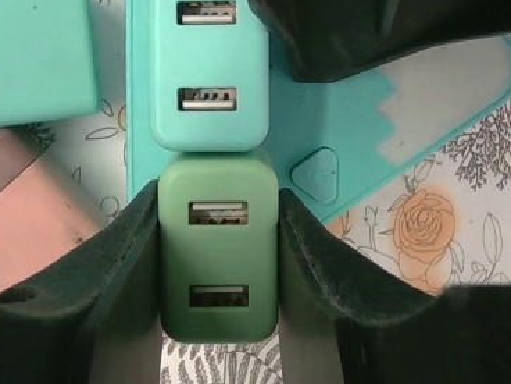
Give an estimate of the overall length of the green plug at (x=218, y=199). Give it in inches. 1.6 inches.
Tell me the width of the green plug at (x=218, y=199) in the real world. Give it in inches. Approximately 0.8 inches.
Q: distance between the teal cube plug at (x=11, y=45) and the green plug at (x=218, y=199) in inches? Best guess: 3.2 inches.
Seen from the camera, which is farther off, the teal cube plug at (x=11, y=45) or the green plug at (x=218, y=199)? I think the teal cube plug.
